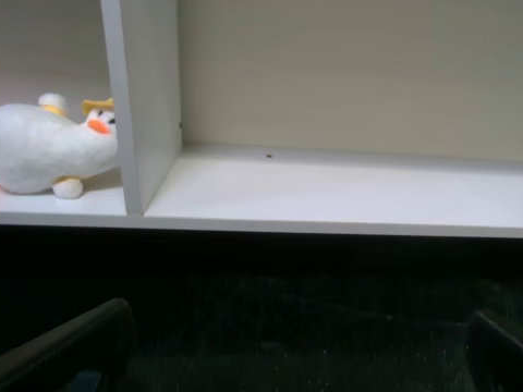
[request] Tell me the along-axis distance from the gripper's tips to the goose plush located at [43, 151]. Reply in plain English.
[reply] The gripper's remaining advance to be level with the goose plush located at [43, 151] is 7.7 inches.
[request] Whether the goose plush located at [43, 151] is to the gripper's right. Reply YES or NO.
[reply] NO.
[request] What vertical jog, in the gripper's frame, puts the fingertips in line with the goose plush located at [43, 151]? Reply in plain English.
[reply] The TCP, moving up or down in the tool frame to center on the goose plush located at [43, 151], needs to go 1.1 inches down.
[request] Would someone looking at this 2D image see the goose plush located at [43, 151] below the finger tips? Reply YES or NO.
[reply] NO.
